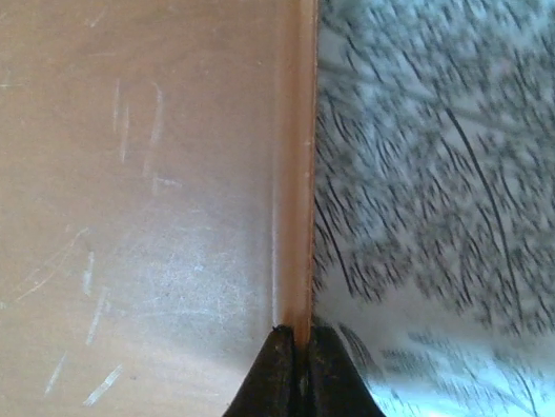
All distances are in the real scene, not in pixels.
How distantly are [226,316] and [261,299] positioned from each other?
0.034 feet

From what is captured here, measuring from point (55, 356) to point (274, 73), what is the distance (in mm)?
97

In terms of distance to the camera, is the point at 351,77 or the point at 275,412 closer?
the point at 275,412

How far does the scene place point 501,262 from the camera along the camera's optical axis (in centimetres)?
8.0

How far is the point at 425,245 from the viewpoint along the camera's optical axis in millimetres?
82

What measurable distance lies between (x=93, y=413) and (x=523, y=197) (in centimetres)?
12.3

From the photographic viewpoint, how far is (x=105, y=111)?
9.3cm

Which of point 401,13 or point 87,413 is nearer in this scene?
point 401,13

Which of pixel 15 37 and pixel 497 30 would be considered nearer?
pixel 497 30

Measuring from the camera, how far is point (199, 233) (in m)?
0.094

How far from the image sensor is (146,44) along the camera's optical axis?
0.284ft

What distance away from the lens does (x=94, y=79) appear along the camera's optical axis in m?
0.092

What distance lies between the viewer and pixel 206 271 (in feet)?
0.315

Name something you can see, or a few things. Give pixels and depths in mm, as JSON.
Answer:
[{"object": "leaf-patterned tablecloth", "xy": [458, 166], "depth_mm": 77}]

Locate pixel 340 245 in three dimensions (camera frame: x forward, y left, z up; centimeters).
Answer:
(8.7, -1.3, -0.8)

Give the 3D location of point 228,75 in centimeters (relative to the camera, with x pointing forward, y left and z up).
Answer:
(8.5, 1.0, 2.7)

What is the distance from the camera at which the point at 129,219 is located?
0.098m

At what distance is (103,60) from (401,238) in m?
0.074
